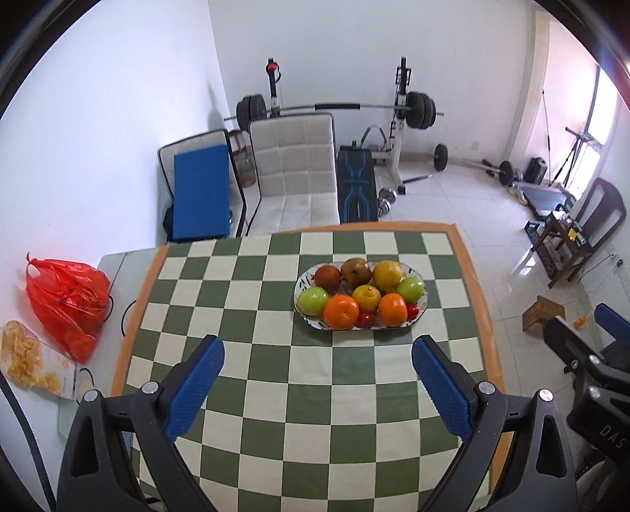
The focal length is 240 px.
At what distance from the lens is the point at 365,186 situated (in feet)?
5.469

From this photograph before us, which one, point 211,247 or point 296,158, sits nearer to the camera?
point 211,247

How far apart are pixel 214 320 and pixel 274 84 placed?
174.8 cm

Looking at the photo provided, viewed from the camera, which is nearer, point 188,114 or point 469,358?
point 469,358

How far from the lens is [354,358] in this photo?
1.414 ft

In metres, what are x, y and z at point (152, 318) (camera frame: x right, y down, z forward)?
(-0.414, 0.127, 0.500)

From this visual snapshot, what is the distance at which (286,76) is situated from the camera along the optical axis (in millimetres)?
1592

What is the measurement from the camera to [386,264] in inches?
18.73

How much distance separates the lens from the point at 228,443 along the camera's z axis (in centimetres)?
33.6

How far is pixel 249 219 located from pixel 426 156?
6.726ft

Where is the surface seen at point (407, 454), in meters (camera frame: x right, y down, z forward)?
(0.160, 0.329, 0.308)

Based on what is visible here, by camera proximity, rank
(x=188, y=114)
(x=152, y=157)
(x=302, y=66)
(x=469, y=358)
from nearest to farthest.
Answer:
1. (x=469, y=358)
2. (x=152, y=157)
3. (x=188, y=114)
4. (x=302, y=66)

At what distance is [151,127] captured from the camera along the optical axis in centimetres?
86.2

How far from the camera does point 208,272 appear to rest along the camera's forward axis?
0.573 m

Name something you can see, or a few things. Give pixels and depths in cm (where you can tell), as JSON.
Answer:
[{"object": "green-and-cream checkered tablecloth", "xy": [276, 394], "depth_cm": 39.7}, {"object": "red plastic bag", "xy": [67, 299]}, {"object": "snack packet", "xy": [28, 358]}, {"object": "oval patterned plate", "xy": [305, 315], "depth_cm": 46.3}]

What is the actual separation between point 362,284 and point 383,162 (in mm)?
2114

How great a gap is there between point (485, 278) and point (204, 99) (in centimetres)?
238.6

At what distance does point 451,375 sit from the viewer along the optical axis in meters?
0.077
